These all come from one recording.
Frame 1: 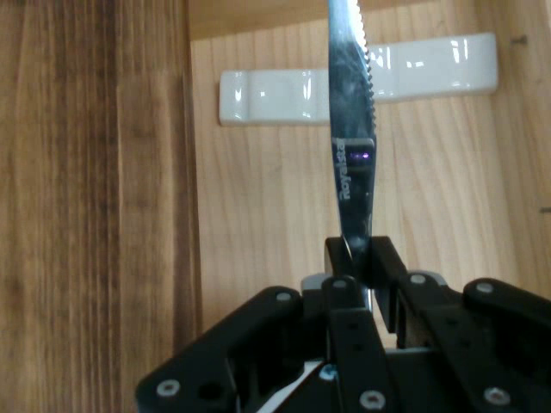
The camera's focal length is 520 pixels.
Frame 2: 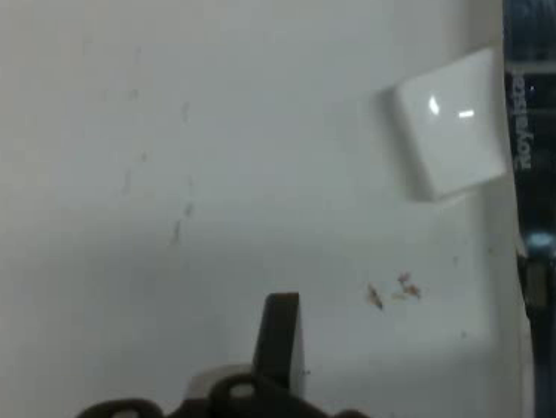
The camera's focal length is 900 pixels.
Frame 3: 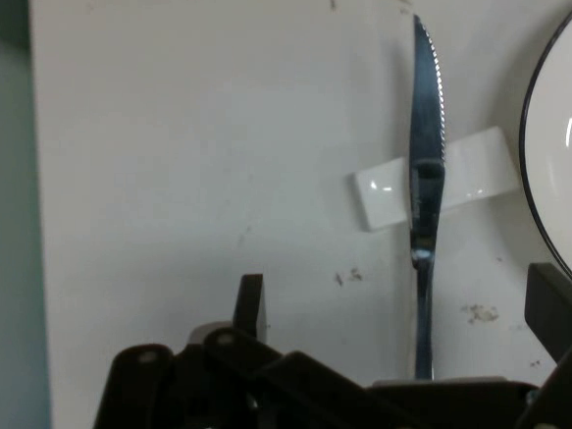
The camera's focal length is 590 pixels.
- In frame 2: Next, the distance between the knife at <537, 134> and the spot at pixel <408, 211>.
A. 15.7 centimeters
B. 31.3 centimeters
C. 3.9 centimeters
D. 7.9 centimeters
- C. 3.9 centimeters
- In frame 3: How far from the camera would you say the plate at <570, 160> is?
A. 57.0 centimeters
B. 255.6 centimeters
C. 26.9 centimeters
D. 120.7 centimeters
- C. 26.9 centimeters
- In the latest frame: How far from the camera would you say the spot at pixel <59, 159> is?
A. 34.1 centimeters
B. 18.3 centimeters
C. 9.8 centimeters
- A. 34.1 centimeters
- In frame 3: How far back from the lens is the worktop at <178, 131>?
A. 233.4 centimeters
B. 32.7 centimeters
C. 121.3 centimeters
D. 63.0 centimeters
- B. 32.7 centimeters
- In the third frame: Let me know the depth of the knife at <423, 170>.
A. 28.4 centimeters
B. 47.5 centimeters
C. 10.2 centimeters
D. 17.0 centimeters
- A. 28.4 centimeters
